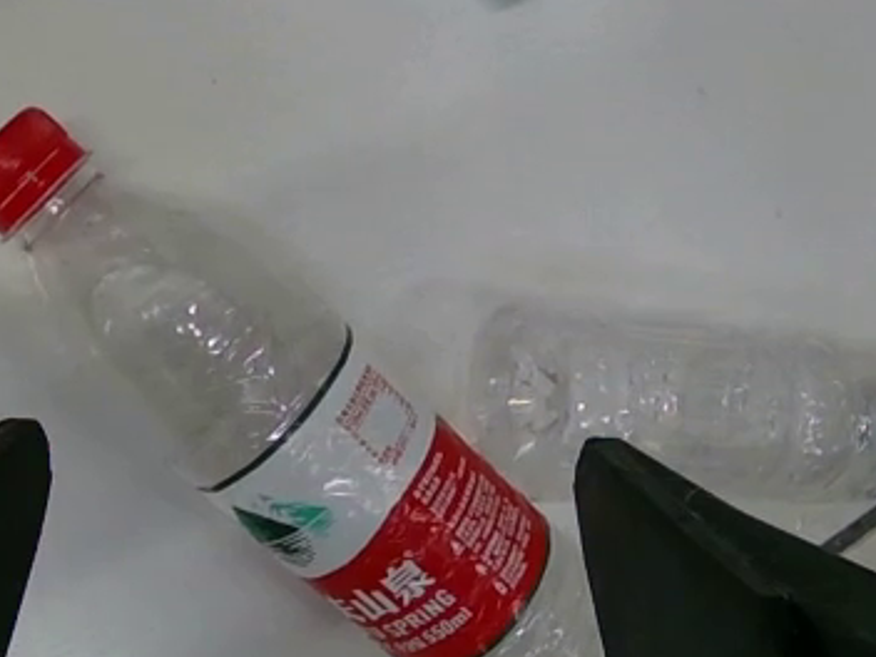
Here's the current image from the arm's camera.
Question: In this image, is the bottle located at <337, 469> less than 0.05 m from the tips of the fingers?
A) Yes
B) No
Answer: B)

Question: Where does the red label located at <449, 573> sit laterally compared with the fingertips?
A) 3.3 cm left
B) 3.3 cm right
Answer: B)

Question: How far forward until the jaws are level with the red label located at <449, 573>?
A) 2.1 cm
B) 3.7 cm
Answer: B)

